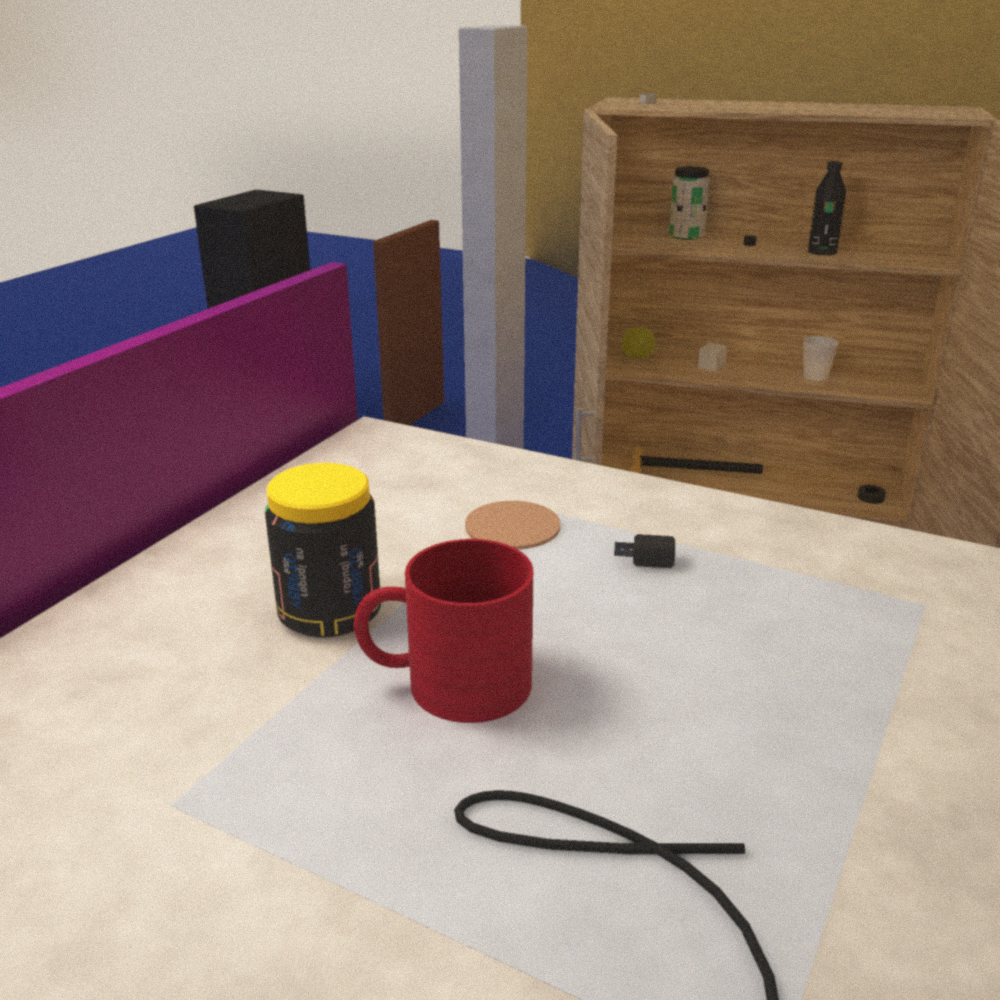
Prompt: Out of the mug @ (462,640) and the charger @ (649,550), which is closer in?
Response: The mug

Prompt: What's the range from the camera to the coaster @ (513,523)? No need to be exact.
Response: Roughly 94 cm

Prompt: Would the jar @ (321,547) be more than 200 cm from the camera in this shot? (Y/N)
Response: N

Prompt: What's the distance from my viewpoint to point (492,701)? No need to be exact.
Response: Roughly 69 cm

Prompt: Is point (410,465) nearer than 200 cm to the camera or not? (Y/N)
Response: Y

